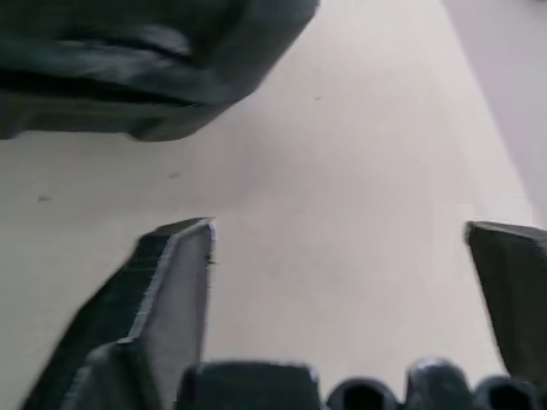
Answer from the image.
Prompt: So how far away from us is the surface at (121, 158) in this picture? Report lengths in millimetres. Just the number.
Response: 132

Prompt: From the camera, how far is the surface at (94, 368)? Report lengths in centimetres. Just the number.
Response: 6.3

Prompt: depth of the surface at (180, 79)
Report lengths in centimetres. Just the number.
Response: 10.6

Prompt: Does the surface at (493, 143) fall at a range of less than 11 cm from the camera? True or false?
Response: false

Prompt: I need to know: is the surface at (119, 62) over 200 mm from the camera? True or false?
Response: false

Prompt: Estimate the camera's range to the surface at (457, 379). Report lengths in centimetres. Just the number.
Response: 5.8

